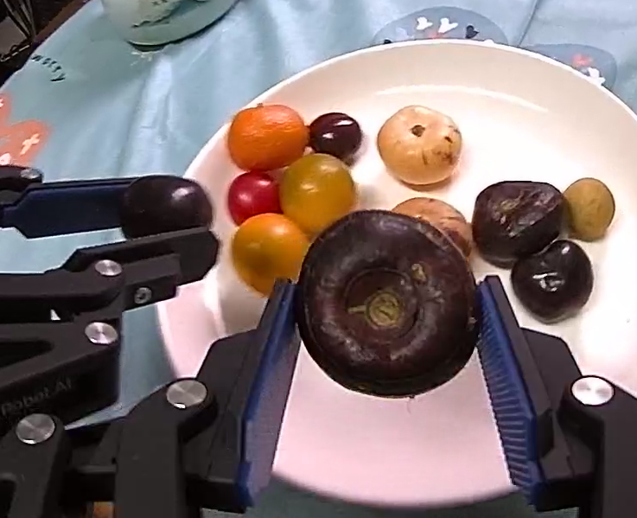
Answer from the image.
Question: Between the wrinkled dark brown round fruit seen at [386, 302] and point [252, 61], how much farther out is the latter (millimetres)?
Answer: 263

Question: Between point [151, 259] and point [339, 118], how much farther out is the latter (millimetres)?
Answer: 137

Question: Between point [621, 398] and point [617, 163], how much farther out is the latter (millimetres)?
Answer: 160

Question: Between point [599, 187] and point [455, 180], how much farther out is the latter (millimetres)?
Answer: 52

